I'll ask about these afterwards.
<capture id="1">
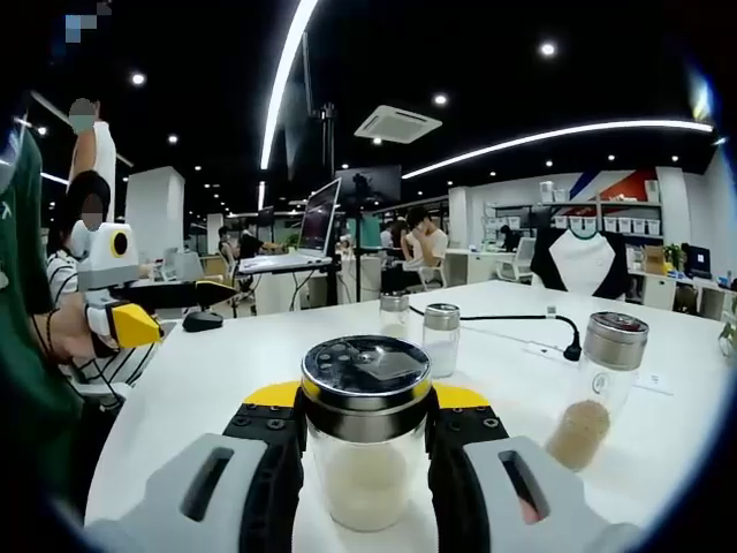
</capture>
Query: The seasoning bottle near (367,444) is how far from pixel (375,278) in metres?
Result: Straight line: 2.21 metres.
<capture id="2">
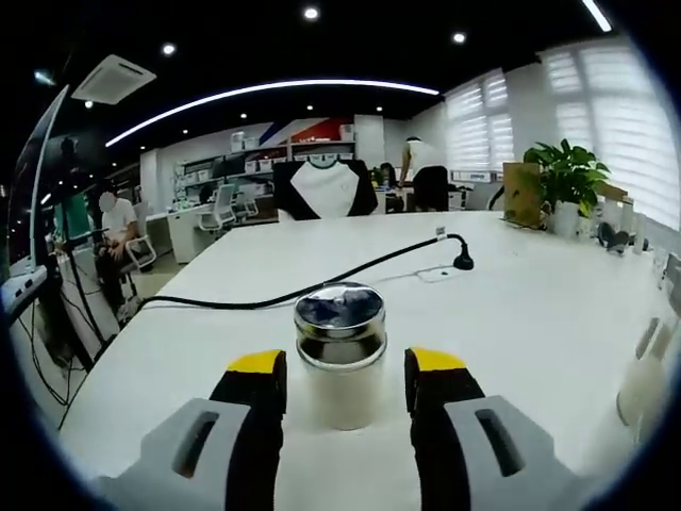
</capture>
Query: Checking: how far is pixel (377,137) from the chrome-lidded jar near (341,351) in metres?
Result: Straight line: 5.26 metres.
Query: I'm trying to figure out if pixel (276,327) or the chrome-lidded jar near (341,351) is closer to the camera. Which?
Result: The chrome-lidded jar near (341,351), by the look of it.
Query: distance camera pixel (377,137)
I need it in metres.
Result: Estimated at 4.58 metres.
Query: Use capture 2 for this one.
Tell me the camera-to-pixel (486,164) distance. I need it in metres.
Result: It's roughly 2.66 metres from the lens.
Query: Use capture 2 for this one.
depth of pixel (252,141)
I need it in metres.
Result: Roughly 4.19 metres.
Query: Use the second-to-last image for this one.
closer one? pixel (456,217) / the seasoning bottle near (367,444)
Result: Closer: the seasoning bottle near (367,444)
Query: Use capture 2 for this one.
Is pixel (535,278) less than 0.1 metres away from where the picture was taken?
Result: Nope.
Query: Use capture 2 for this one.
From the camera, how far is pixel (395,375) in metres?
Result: The camera is 0.15 metres from pixel (395,375).
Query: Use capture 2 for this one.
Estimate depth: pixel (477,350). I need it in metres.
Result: Around 0.17 metres.
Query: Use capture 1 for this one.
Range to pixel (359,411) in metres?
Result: About 0.07 metres.
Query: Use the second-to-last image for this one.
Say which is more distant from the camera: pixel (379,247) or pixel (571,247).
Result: Pixel (379,247), I'd say.
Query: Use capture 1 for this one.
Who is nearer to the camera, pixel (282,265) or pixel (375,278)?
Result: The closer one is pixel (282,265).
